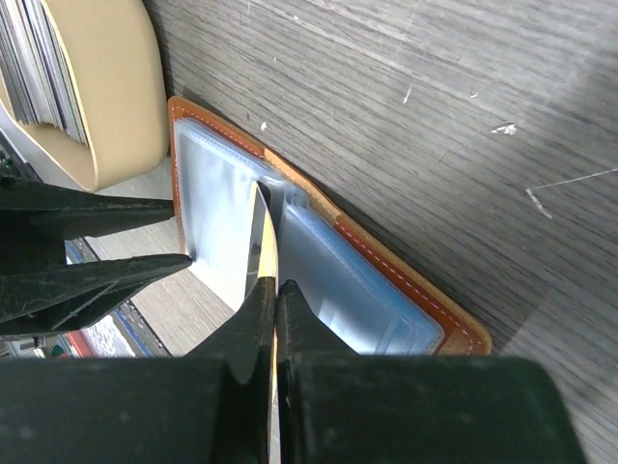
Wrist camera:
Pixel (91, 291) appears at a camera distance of 206 mm.
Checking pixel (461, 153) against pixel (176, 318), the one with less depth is pixel (461, 153).
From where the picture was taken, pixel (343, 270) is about 139 mm away.
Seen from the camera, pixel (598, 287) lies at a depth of 94 mm.
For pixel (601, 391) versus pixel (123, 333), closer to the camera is pixel (601, 391).
